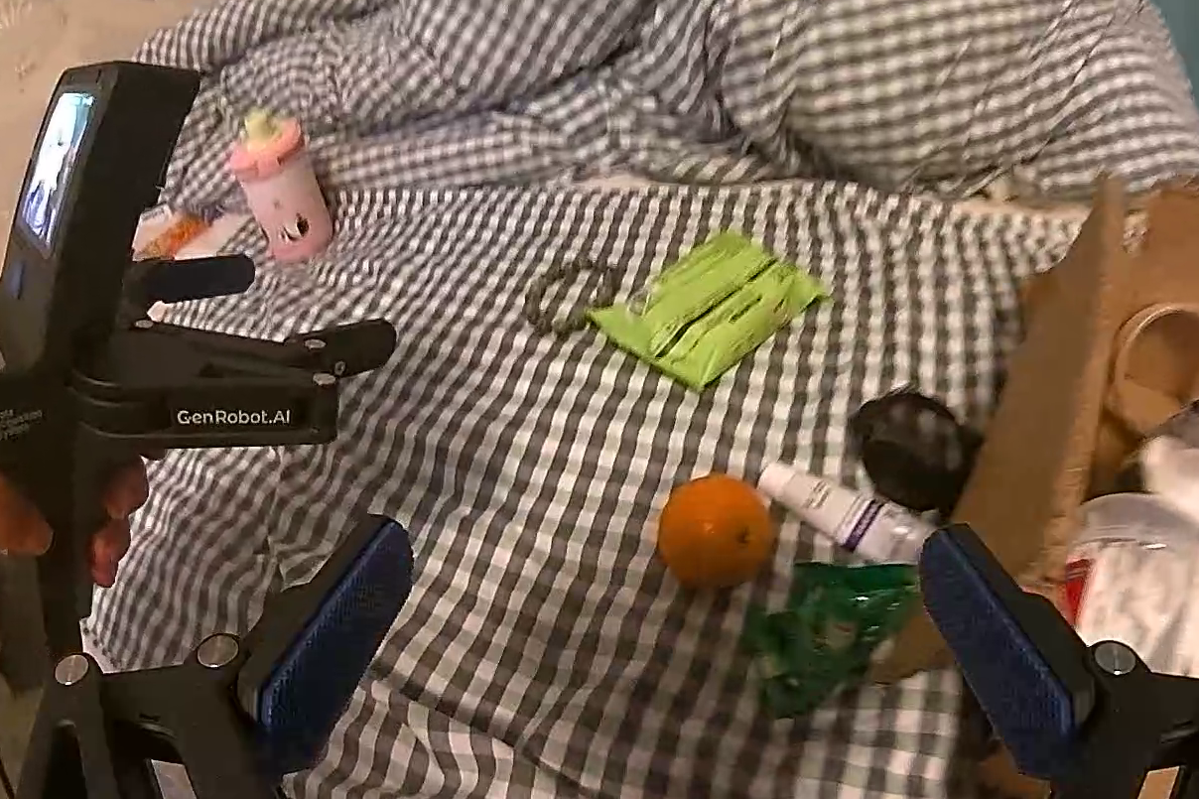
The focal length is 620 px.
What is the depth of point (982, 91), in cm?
41.5
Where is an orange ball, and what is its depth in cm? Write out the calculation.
Pixel: (716, 528)
Edge pixels: (658, 531), (773, 531)
Size in pixels = 773 - 658 = 115 px
Physical size ~ 5.5 cm
Distance = focal length * physical size / size in pixels = 620 * 5.5 / 115 = 29.7 cm
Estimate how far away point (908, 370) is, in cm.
35.7
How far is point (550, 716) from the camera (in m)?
0.237
